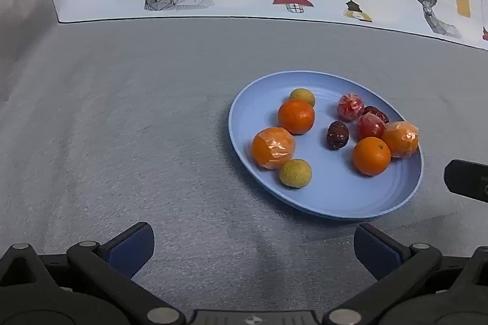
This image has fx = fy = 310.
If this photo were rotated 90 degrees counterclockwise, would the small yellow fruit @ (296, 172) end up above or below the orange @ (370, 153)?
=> below
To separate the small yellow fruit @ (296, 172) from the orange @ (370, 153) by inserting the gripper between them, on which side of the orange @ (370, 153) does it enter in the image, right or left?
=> left
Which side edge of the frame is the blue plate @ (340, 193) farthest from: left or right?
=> left
